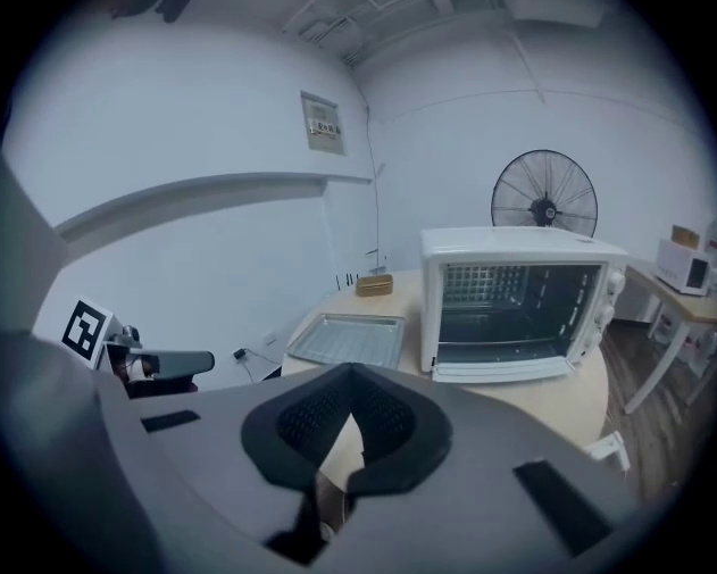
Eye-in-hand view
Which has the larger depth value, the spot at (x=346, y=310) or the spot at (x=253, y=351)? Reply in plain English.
Farther: the spot at (x=253, y=351)
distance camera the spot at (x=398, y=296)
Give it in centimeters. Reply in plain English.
It's about 69.7 cm away.
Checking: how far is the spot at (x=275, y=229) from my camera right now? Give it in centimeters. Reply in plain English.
113.8 cm from the camera.
